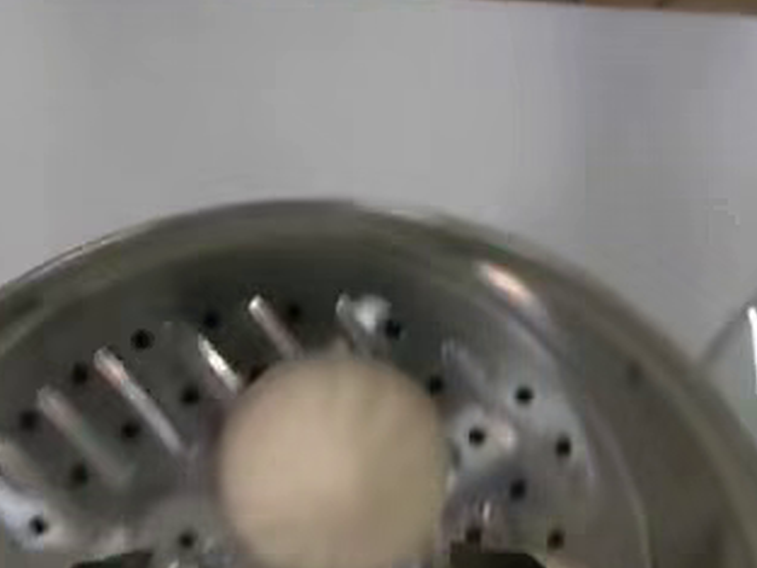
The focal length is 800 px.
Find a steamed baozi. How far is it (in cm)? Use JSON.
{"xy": [332, 467], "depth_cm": 23.4}
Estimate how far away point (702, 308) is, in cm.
44.9
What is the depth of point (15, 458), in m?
0.267
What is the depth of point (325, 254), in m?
0.263
